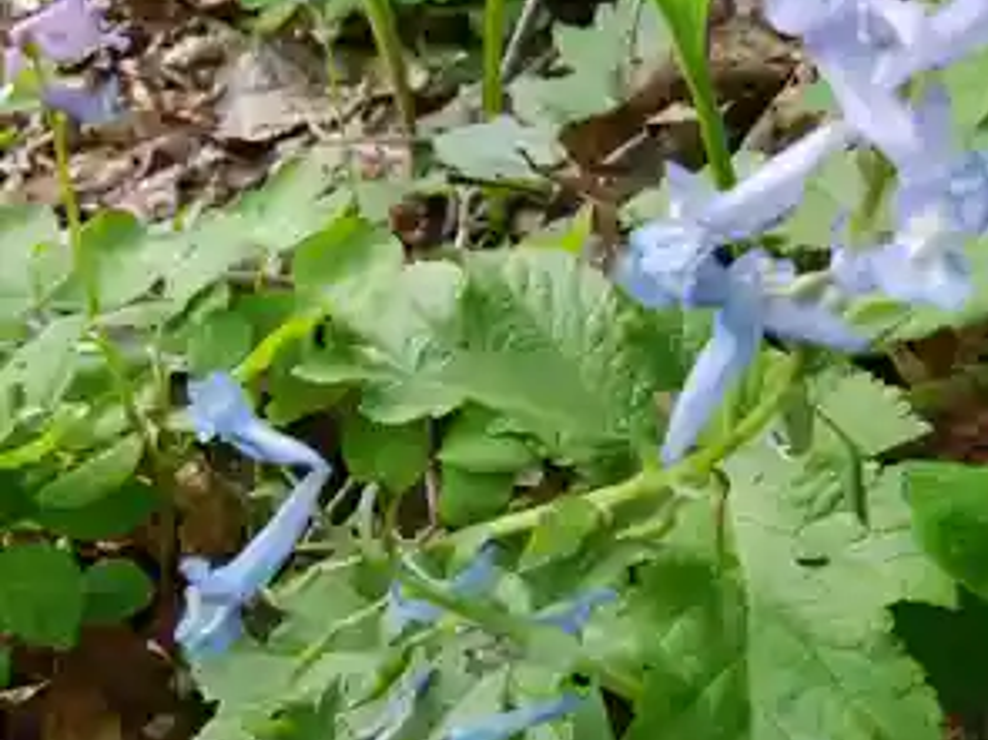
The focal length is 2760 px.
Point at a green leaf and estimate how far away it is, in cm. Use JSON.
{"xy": [761, 728], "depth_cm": 30.3}
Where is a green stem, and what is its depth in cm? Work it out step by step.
Location: (654, 477)
Edges: (437, 544), (802, 370)
Span in the image = √((802 − 437)² + (544 − 370)²) = 404 px
Actual span ≈ 4.4 cm
Depth = focal length × actual span / span in the image = 2760 × 4.4 / 404 = 30.1 cm
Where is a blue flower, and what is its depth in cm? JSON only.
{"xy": [899, 25], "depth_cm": 26.3}
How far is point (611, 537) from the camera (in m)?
0.304
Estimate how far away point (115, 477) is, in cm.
40.7
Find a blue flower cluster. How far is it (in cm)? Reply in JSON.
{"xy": [882, 122], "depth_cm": 26.2}
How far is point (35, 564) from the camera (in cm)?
39.7
